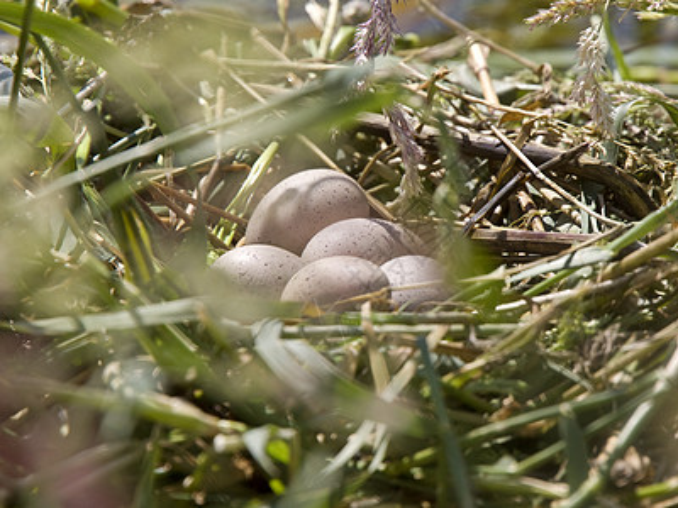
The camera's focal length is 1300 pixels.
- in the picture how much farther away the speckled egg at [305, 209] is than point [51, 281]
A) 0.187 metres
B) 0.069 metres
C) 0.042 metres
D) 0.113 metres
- B)
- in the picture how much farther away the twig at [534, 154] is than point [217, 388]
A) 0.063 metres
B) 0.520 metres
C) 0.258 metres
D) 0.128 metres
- D)
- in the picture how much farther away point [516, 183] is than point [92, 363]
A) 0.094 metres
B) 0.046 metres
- A)
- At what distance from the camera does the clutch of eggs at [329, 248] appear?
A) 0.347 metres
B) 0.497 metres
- B)
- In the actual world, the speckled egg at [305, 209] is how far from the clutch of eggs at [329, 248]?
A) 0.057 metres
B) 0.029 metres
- B)
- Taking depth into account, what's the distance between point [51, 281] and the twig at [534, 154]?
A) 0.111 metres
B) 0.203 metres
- B)
